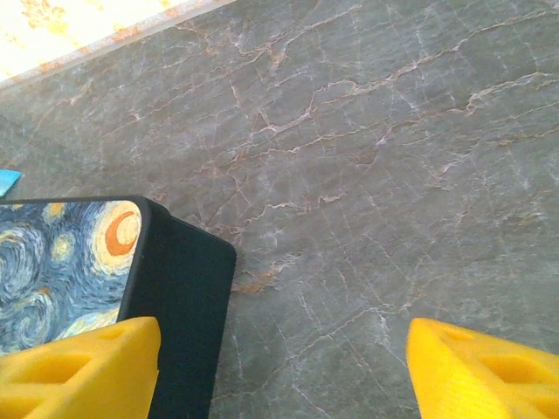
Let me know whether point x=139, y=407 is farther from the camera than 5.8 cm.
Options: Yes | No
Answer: Yes
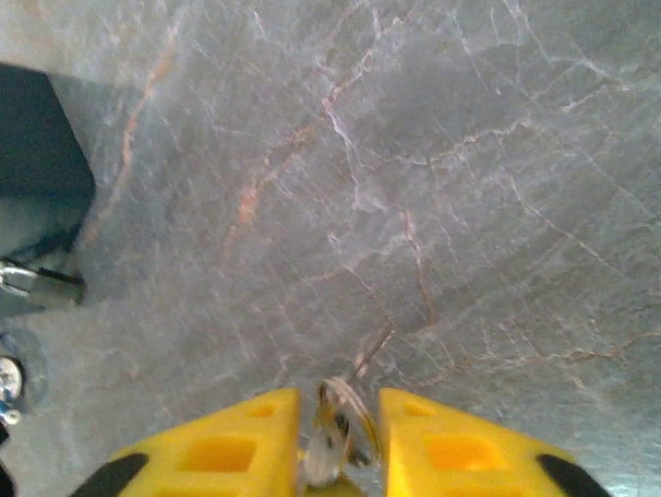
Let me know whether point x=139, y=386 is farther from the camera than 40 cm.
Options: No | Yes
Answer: No
